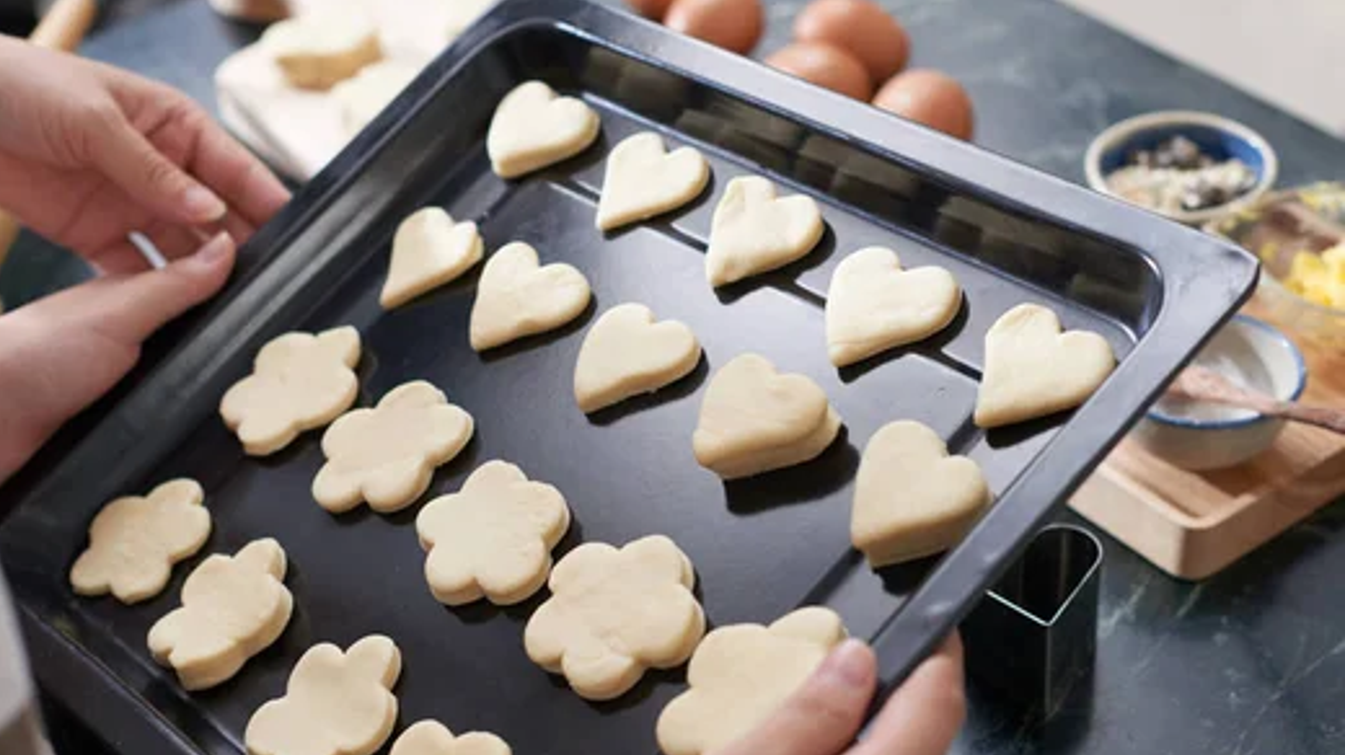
The metal cookie cutter has a width of 1.8 inches.
The heart-shaped cookie dough at (914, 495) measures 1.8 inches across.
The span of the small white bowl at (1196, 130) along its longest direction is 3.4 inches.
The physical length of the metal cookie cutter comes to roughly 2.7 inches.
